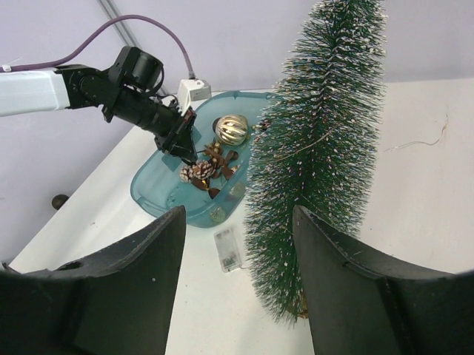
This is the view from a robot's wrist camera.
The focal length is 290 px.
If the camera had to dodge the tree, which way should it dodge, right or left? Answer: left
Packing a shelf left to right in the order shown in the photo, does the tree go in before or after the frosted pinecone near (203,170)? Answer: after
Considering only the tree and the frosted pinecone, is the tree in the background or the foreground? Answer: the foreground
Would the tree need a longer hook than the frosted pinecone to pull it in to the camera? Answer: no
